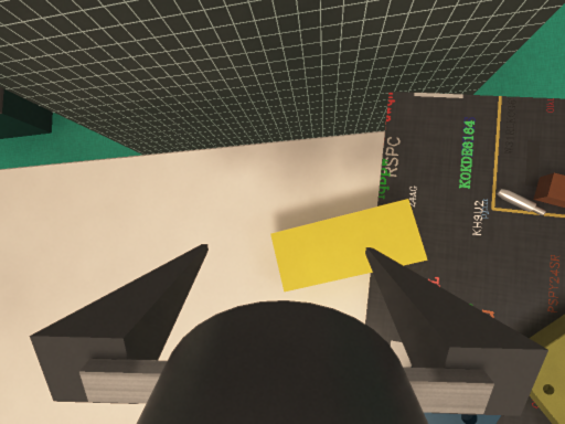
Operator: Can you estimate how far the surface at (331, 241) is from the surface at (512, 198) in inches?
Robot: 6.7 inches
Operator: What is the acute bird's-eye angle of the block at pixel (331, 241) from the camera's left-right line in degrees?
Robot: 14 degrees
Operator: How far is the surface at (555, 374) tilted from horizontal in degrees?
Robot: 0 degrees
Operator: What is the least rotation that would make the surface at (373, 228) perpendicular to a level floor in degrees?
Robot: 90 degrees
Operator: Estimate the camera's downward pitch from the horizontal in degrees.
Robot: 79 degrees
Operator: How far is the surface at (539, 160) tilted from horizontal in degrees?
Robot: 0 degrees
